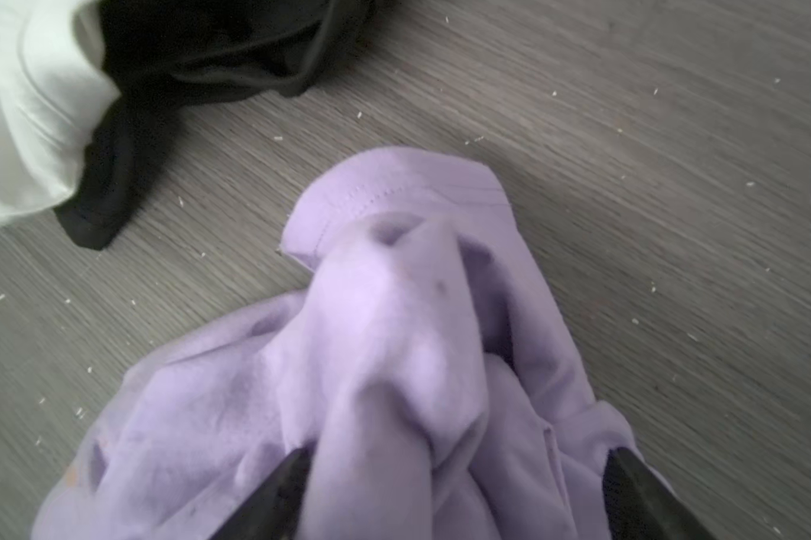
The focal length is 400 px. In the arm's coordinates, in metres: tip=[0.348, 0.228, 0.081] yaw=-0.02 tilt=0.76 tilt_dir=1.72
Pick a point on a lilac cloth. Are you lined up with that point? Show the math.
Lilac cloth: pixel (438, 439)
Spot straight below the gripper: (457, 467)
Error right in the picture ≈ 0.000 m
Error up in the picture ≈ 0.009 m
Picture right, in the arm's axes = (cos(yaw), sin(yaw)) = (cos(-0.02), sin(-0.02)) = (1.000, -0.020)
Picture up, in the arm's axes = (-sin(yaw), cos(yaw)) = (0.020, 1.000)
Move = error right · picture right + error up · picture up = 0.000 · (1.000, -0.020) + 0.009 · (0.020, 1.000) = (0.000, 0.009) m
Goal = tip + move = (0.348, 0.228) + (0.000, 0.009) = (0.348, 0.237) m
Length of the move = √(0.000² + 0.009²) = 0.009 m
Lined up (within 0.02 m)? 0.009 < 0.02, so yes
